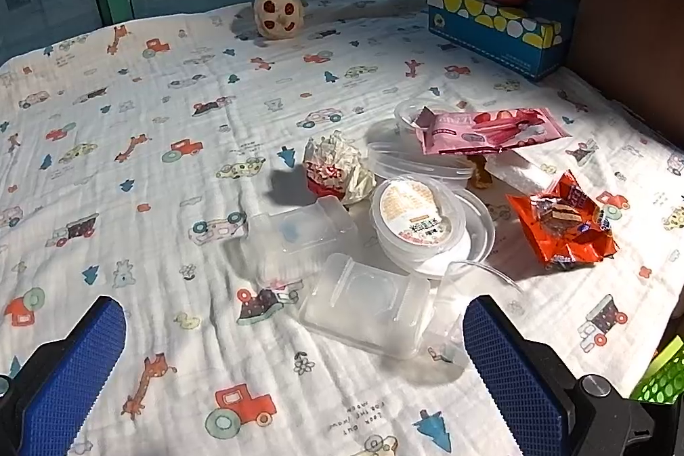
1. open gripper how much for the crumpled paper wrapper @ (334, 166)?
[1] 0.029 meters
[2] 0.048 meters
2
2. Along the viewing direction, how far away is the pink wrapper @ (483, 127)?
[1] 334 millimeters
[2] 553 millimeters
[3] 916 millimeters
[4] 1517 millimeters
1
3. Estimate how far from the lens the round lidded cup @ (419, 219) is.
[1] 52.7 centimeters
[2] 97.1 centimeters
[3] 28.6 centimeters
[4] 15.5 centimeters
3
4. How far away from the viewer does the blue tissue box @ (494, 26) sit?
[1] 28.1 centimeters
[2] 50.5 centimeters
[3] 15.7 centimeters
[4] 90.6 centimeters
2
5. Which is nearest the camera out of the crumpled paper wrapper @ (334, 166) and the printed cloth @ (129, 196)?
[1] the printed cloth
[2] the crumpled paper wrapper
2
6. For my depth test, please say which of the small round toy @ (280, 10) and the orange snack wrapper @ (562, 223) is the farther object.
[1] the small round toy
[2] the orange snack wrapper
1
